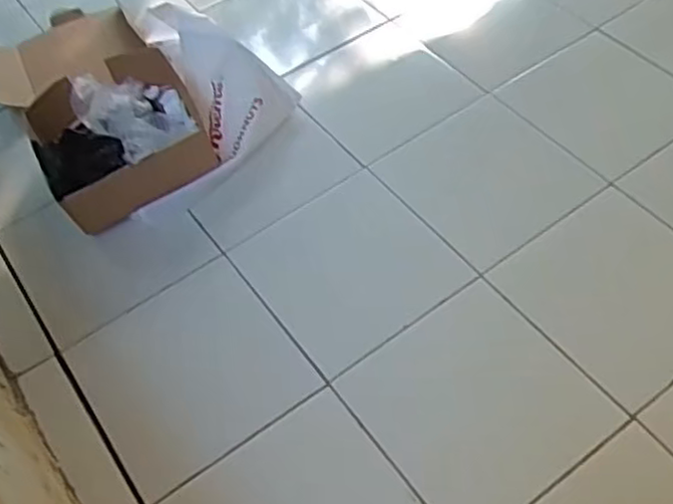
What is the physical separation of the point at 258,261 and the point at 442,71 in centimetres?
56.5

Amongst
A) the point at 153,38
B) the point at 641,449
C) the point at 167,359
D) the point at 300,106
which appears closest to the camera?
the point at 641,449

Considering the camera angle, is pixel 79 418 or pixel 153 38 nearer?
pixel 79 418

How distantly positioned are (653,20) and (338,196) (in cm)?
91.8

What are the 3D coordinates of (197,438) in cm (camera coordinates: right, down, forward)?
(-20.0, 26.7, 102.1)

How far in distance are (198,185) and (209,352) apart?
31.5cm

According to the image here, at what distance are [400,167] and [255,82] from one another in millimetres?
311

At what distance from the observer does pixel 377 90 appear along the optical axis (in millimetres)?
1417

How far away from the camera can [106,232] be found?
47.77 inches

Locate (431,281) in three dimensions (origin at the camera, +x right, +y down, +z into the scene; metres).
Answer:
(0.178, 0.055, 1.339)

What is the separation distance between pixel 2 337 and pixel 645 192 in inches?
42.51

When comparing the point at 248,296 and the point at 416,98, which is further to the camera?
the point at 416,98

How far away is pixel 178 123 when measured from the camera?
1320mm

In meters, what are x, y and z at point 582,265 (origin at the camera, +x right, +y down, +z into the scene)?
(0.404, 0.022, 1.181)

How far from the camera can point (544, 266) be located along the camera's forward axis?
1.17 meters

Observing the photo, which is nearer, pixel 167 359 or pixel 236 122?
pixel 167 359

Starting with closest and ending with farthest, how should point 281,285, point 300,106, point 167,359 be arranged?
point 167,359, point 281,285, point 300,106

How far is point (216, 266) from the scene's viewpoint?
119.6 centimetres

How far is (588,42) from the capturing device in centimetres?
139.6

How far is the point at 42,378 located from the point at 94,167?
1.177ft

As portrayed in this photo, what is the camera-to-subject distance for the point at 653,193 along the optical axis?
1.23m

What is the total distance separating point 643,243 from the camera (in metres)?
1.20

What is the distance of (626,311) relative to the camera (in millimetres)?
1158
